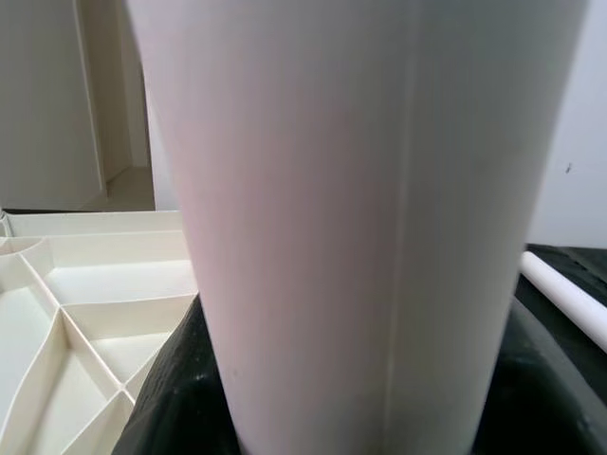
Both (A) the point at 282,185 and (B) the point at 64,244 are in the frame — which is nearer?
(A) the point at 282,185

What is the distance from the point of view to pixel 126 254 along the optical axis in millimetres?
331

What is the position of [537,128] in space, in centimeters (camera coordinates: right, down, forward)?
(3.1, -1.3, 4.9)

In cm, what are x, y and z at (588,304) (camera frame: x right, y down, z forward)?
(27.7, 7.7, 36.8)

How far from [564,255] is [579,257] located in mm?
15

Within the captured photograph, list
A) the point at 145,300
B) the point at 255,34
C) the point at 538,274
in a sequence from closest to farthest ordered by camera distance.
the point at 255,34 → the point at 145,300 → the point at 538,274

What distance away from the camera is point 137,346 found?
0.243 m

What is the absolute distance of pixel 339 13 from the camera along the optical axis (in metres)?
0.040

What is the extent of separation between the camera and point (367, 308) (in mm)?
52

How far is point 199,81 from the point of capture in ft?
0.154

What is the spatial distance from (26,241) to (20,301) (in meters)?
0.066

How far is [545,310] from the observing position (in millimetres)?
395

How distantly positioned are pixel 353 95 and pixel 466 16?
14 millimetres

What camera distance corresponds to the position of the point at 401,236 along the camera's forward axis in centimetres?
4.9

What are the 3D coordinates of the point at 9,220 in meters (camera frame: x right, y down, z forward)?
(-0.248, -0.004, 0.324)

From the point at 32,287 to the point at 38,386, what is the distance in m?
0.099

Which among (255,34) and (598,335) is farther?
(598,335)

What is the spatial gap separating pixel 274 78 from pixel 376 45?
0.46 inches

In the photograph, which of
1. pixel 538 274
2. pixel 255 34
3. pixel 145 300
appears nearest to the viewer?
pixel 255 34

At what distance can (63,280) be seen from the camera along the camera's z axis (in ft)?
0.969

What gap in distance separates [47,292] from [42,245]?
7.0cm

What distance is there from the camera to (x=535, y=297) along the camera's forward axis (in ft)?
1.374

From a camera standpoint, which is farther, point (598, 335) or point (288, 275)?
point (598, 335)
